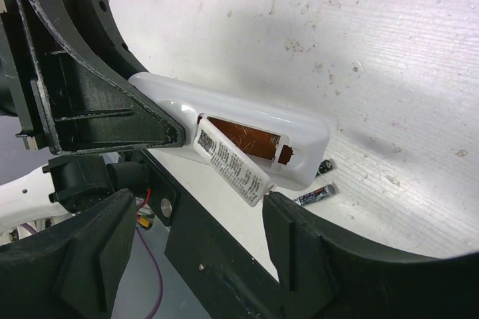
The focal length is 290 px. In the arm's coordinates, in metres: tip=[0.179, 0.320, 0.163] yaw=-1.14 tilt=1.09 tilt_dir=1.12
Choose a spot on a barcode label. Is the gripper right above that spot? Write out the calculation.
Barcode label: pixel (243, 174)
Going straight down, the gripper lands at: (341, 166)
Offset right in the picture ≈ 0.011 m, after correcting for the viewing angle (in raw pixels, the point is left of the landing spot)
Offset up in the picture ≈ 0.009 m, after correcting for the viewing angle (in raw pixels, the point is below the landing spot)
Picture right, in the arm's axes = (cos(yaw), sin(yaw)) = (cos(-1.14), sin(-1.14)) = (0.418, -0.909)
Picture up, in the arm's axes = (-sin(yaw), cos(yaw)) = (0.909, 0.418)
Move = offset right · picture right + offset up · picture up = 0.011 · (0.418, -0.909) + 0.009 · (0.909, 0.418) = (0.013, -0.006) m
New position = tip + move = (0.179, 0.320) + (0.013, -0.006) = (0.192, 0.314) m
Length of the move = √(0.013² + (-0.006)²) = 0.014 m
Lined up (within 0.02 m)? 0.014 < 0.02, so yes
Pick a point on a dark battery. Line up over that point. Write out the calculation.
Dark battery: pixel (323, 193)
Going straight down, the gripper lands at: (341, 166)
Offset right in the picture ≈ -0.011 m
Offset up in the picture ≈ -0.024 m
Picture right, in the arm's axes = (cos(yaw), sin(yaw)) = (cos(-1.14), sin(-1.14)) = (0.418, -0.909)
Picture up, in the arm's axes = (-sin(yaw), cos(yaw)) = (0.909, 0.418)
Move = offset right · picture right + offset up · picture up = -0.011 · (0.418, -0.909) + (-0.024) · (0.909, 0.418) = (-0.026, 0.000) m
New position = tip + move = (0.179, 0.320) + (-0.026, 0.000) = (0.153, 0.320) m
Length of the move = √((-0.026)² + 0.000²) = 0.026 m
Lined up before moving (within 0.02 m)? 0.026 ≥ 0.02, so no
